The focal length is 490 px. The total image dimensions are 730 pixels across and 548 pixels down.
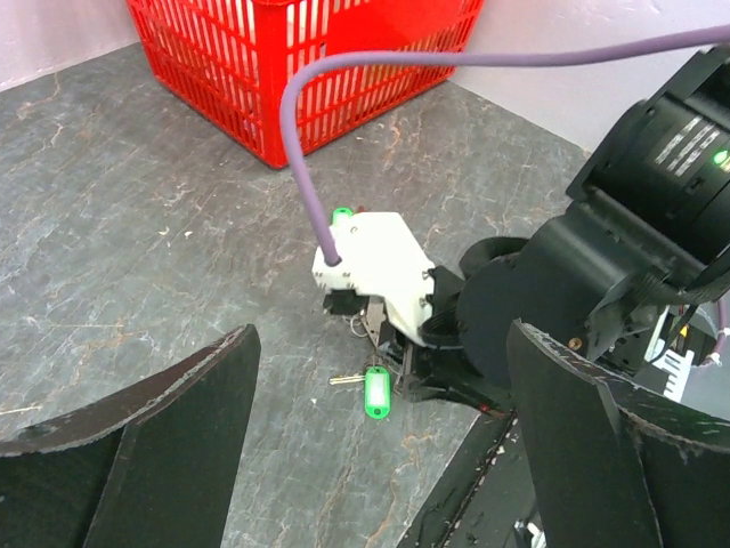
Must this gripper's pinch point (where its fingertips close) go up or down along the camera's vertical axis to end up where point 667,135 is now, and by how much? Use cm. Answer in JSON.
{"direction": "up", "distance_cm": 7.8}

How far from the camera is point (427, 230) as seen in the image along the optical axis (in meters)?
0.580

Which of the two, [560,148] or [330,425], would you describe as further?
[560,148]

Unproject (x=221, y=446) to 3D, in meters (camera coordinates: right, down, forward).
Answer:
(-0.033, 0.040, 0.116)

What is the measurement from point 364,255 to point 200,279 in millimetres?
287

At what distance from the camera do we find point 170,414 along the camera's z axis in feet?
0.294

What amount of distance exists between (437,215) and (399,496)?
0.328 m

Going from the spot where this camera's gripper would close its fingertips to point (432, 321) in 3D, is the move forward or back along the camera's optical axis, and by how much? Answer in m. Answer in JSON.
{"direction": "forward", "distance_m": 0.128}

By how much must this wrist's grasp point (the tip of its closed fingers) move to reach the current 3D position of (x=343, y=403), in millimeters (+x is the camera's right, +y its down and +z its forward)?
(-24, 95, 287)

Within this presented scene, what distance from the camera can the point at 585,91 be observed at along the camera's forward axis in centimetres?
71.8

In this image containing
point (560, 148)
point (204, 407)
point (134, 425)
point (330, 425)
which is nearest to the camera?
point (134, 425)

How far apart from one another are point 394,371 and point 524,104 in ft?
1.748

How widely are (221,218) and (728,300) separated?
23.62 inches

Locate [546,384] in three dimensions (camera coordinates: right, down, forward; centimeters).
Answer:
(4.3, 2.6, 11.3)

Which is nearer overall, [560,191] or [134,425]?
[134,425]

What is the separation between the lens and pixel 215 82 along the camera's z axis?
57.9 cm

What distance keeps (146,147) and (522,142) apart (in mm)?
512

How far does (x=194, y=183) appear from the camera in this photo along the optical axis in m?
0.585

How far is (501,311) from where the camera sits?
19.9 centimetres

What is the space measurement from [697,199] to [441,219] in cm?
40.4

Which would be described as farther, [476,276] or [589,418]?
[476,276]

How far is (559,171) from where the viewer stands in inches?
26.85

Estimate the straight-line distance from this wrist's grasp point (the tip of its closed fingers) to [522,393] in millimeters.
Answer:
43

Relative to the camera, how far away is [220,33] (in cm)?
50.3

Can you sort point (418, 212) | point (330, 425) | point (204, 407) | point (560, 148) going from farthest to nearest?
1. point (560, 148)
2. point (418, 212)
3. point (330, 425)
4. point (204, 407)

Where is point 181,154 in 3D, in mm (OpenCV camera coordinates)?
(-223, -146, 612)

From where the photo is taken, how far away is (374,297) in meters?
0.270
